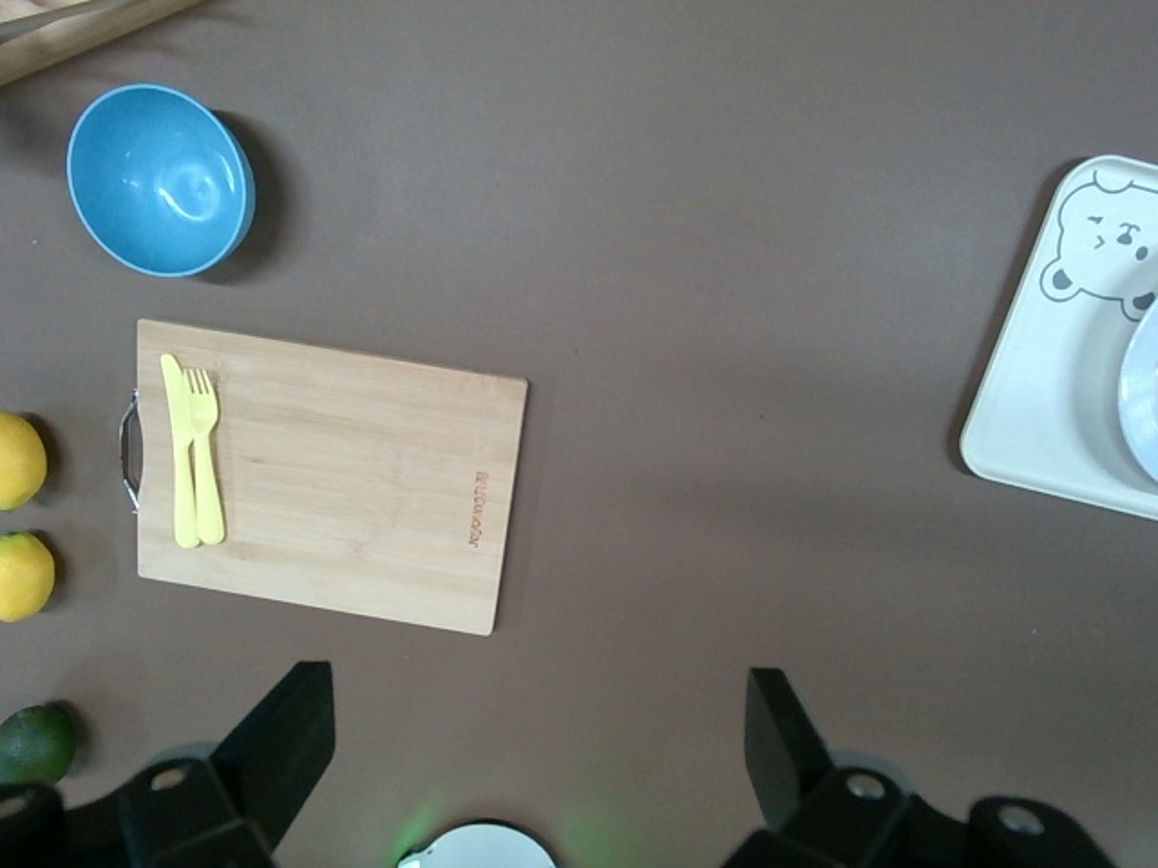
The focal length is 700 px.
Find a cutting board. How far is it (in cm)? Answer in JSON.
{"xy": [344, 480], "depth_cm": 61.1}
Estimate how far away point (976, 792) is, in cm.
67.1
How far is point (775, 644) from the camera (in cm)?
64.6
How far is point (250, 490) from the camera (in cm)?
61.7
